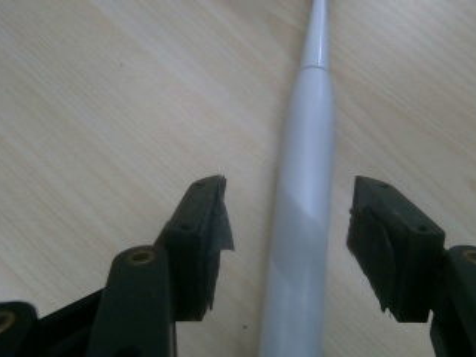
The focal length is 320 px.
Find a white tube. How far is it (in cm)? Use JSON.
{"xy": [295, 290], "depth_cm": 13.6}
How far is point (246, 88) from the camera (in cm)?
18.0
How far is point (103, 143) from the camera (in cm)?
16.4
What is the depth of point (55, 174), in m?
0.158
